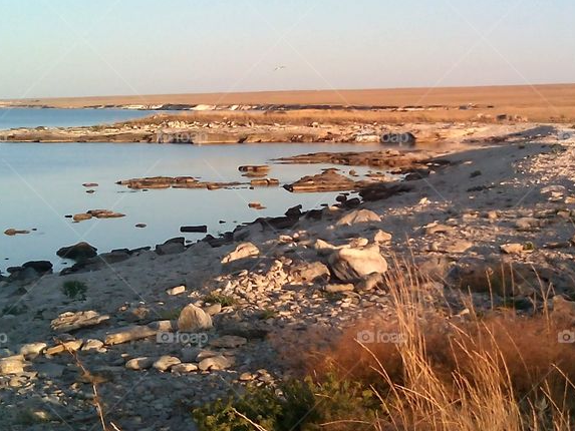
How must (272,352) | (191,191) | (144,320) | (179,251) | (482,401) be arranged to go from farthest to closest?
(191,191) → (179,251) → (144,320) → (272,352) → (482,401)

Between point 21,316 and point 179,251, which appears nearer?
point 21,316

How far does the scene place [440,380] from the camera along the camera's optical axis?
5.00 m

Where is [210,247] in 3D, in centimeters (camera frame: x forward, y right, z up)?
(1528, -155, -64)

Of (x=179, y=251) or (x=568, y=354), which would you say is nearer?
(x=568, y=354)

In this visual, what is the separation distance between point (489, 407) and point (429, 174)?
24756 millimetres

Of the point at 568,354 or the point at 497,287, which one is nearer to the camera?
the point at 568,354

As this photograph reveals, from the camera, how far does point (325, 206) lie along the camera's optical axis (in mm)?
21421

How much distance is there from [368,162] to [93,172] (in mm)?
12326

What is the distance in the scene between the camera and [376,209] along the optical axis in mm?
18447

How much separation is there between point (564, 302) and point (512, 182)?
1391 centimetres

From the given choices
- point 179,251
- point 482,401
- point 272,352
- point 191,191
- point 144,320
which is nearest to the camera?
point 482,401

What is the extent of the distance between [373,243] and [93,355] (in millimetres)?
5239

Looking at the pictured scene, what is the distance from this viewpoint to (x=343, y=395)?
196 inches

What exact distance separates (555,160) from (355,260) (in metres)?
16.1

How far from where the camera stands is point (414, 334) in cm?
542

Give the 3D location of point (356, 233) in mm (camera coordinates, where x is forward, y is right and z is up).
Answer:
(13226, 1244, -314)

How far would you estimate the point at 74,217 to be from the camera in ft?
72.8

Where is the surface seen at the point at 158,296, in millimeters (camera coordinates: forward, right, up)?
(10154, -1711, -1075)

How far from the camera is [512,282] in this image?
7480 mm

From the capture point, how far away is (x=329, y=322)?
7.64 metres

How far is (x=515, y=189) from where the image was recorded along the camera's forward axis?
1819cm

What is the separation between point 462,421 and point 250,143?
4555 cm
